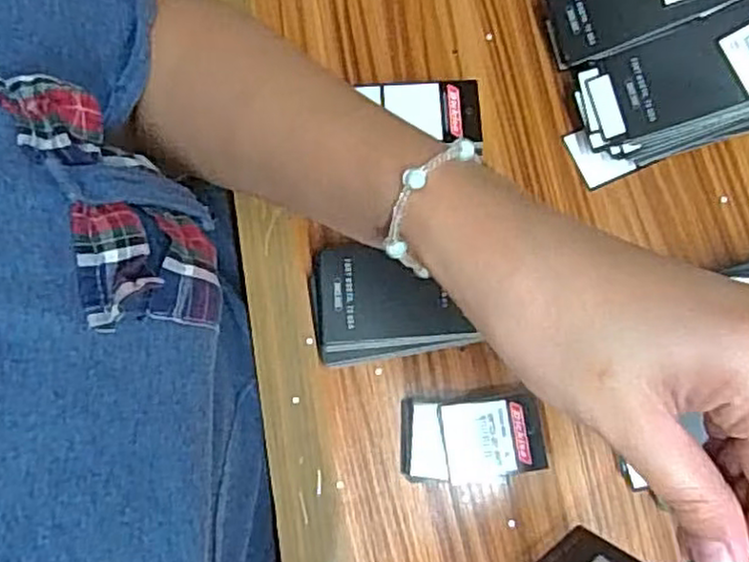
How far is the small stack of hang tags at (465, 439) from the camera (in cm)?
36.3
